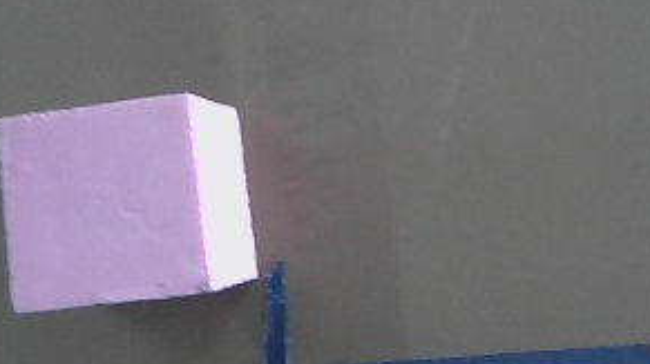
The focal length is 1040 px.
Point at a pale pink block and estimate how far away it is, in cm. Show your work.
Pixel: (123, 193)
Endpoints: (5, 214), (247, 187)
Apparent size = √((247 - 5)² + (214 - 187)²) = 244 px
Physical size ≈ 8.0 cm
Depth = focal length · physical size / apparent size = 1040 · 8.0 / 244 = 34.1 cm
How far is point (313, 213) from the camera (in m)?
0.369
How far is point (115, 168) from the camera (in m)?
0.318
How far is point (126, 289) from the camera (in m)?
0.312
